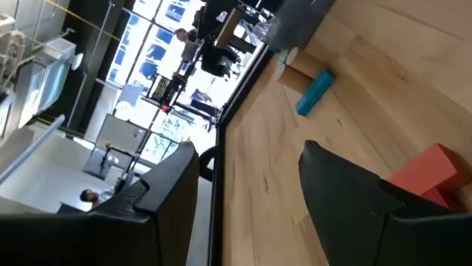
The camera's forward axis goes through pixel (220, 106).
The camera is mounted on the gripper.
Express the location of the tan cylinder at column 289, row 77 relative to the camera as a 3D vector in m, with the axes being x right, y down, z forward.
(0.107, -0.045, 0.461)
